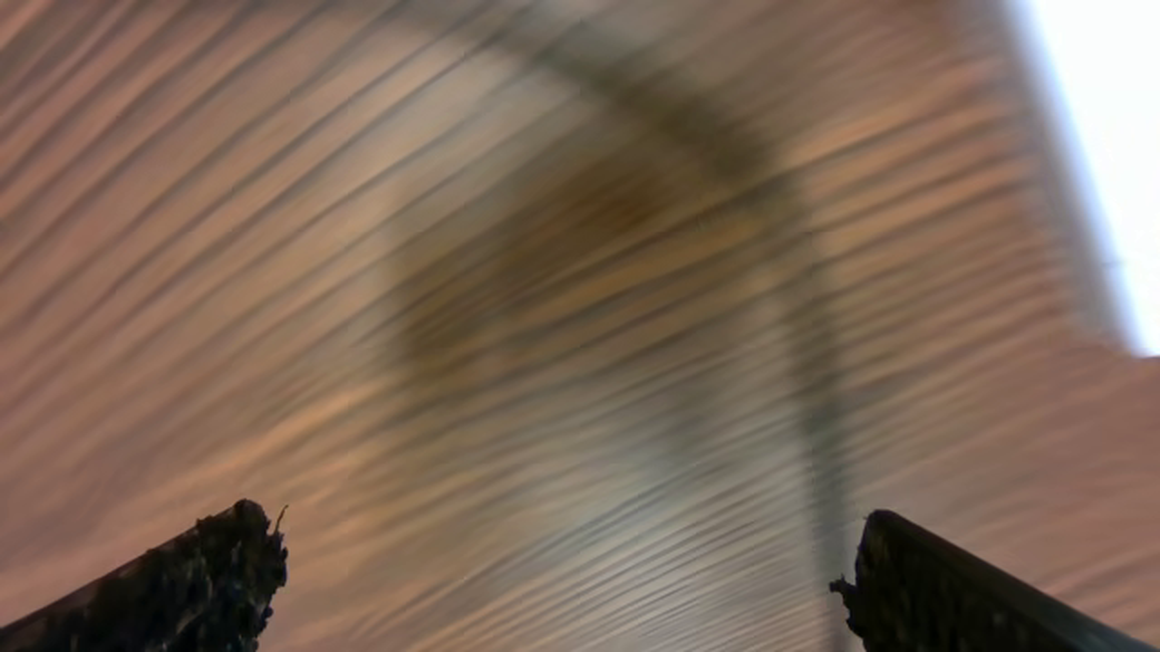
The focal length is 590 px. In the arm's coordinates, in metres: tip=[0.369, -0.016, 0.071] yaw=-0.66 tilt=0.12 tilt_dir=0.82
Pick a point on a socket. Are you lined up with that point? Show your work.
Socket: at (1106, 143)
Spot straight below the gripper: (574, 360)
Offset right in the image ≈ 0.115 m
Offset up in the image ≈ 0.062 m
Image right, in the arm's axes = (cos(yaw), sin(yaw)) = (cos(-0.66), sin(-0.66)) = (0.790, -0.613)
Image up, in the arm's axes = (-sin(yaw), cos(yaw)) = (0.613, 0.790)
Move = offset right × image right + offset up × image up = 0.115 × (0.790, -0.613) + 0.062 × (0.613, 0.790) = (0.129, -0.022) m
New position = tip + move = (0.369, -0.016) + (0.129, -0.022) = (0.498, -0.038) m
Distance to move = √(0.129² + (-0.022)²) = 0.131 m
Lined up (within 0.02 m)? 0.131 ≥ 0.02, so no
